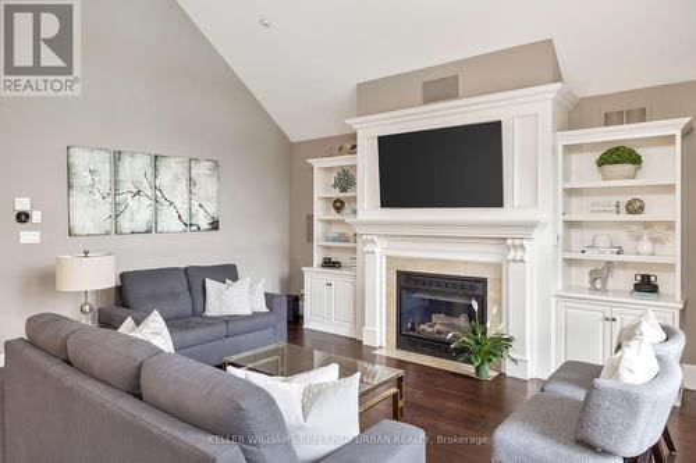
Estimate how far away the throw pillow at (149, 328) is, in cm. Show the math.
Edge pixels: (118, 328), (174, 351)
True size ≈ 35.9 cm
Size in the image = √((174 − 118)² + (351 − 328)²) = 61 px
Focal length ≈ 450 px
Distance from the camera = focal length × true size ÷ size in the image = 450 × 35.9 ÷ 61 = 264.8 cm
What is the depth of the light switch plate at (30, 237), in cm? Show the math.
Edge pixels: (19, 237), (41, 237)
True size ≈ 20.6 cm
Size in the image = 41 − 19 = 22 px
Distance from the camera = focal length × true size ÷ size in the image = 450 × 20.6 ÷ 22 = 421.4 cm
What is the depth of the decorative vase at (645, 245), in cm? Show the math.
Edge pixels: (645, 232), (645, 255)
True size ≈ 19.8 cm
Size in the image = 255 − 232 = 23 px
Distance from the camera = focal length × true size ÷ size in the image = 450 × 19.8 ÷ 23 = 387.4 cm
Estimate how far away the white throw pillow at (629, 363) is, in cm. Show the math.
Edge pixels: (602, 369), (659, 369)
True size ≈ 25.8 cm
Size in the image = 659 − 602 = 57 px
Distance from the camera = focal length × true size ÷ size in the image = 450 × 25.8 ÷ 57 = 203.7 cm
